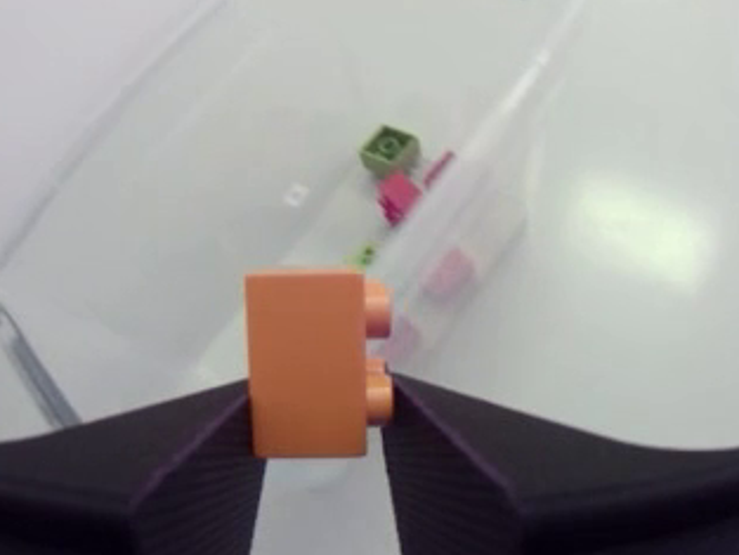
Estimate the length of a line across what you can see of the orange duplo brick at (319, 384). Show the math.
True size ≈ 3.3 cm
Endpoints: (316, 271), (321, 457)
Size in the image = √((321 − 316)² + (457 − 271)²) = 186 px
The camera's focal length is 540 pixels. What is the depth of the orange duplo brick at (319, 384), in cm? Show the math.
Distance = focal length × true size ÷ size in the image = 540 × 3.3 ÷ 186 = 9.6 cm
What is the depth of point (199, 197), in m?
0.312
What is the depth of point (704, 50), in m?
0.358
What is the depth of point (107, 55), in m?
0.516
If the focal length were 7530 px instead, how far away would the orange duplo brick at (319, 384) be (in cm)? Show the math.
Distance = focal length × true size ÷ size in the image = 7530 × 3.3 ÷ 186 = 133.6 cm
